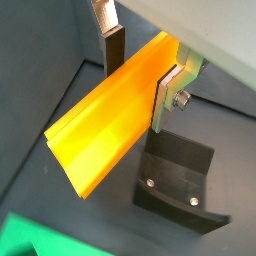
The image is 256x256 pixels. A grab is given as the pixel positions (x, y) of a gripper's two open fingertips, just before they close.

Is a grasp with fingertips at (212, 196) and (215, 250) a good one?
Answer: No

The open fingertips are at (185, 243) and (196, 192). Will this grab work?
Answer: Yes

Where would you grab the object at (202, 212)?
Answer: [[159, 187], [176, 232]]

